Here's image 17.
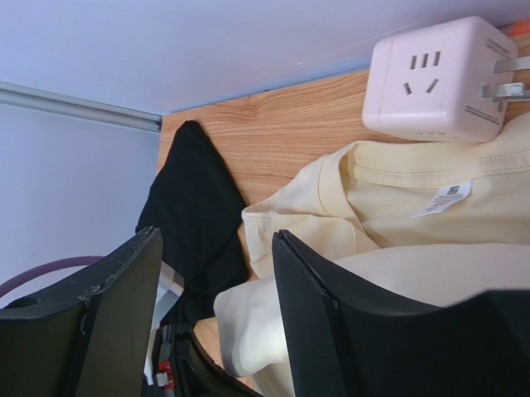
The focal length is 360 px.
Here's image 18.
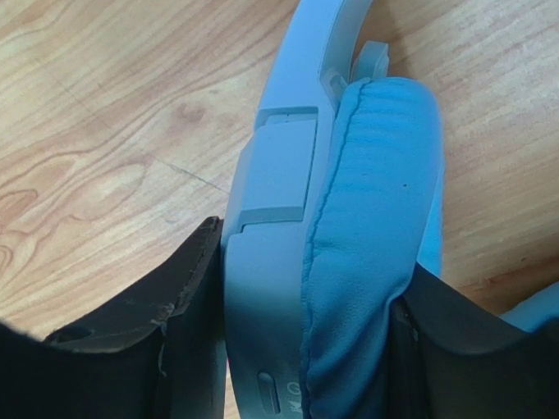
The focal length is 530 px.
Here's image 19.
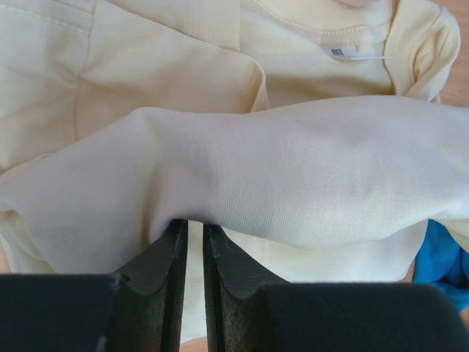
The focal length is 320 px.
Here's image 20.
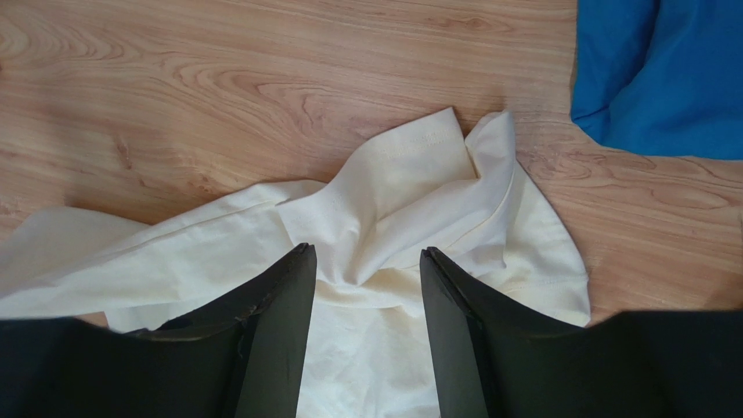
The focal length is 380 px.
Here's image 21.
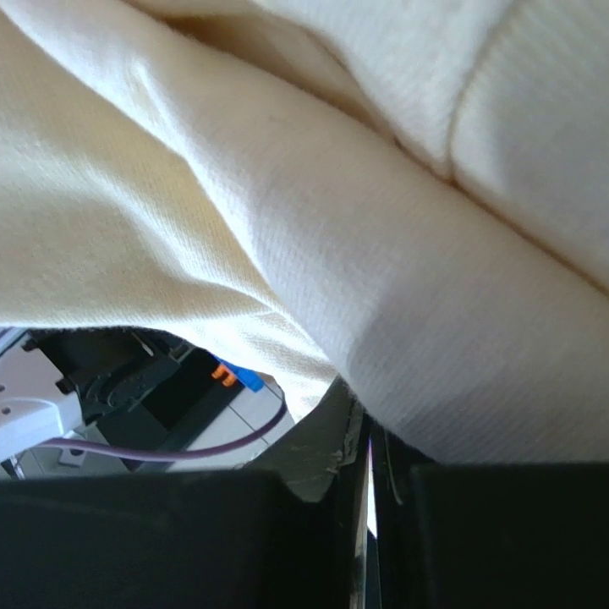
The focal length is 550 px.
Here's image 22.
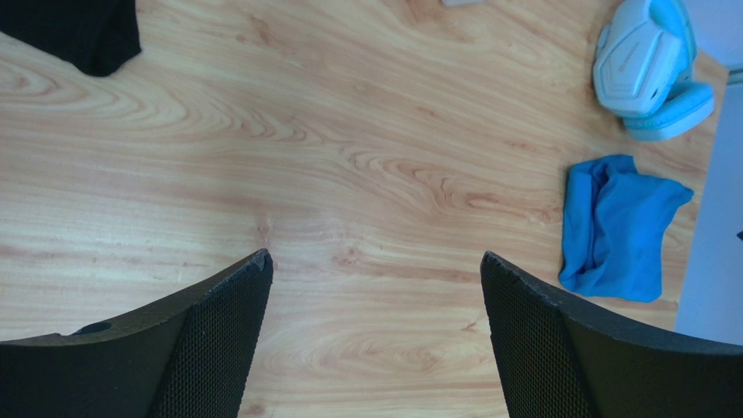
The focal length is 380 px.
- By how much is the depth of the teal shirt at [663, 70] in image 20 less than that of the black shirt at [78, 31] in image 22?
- 71 millimetres
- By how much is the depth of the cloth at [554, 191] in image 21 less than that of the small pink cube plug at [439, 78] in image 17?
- 95 millimetres
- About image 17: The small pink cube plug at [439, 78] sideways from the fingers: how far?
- 116 millimetres right
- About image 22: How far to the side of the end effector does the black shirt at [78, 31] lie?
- 205 millimetres left
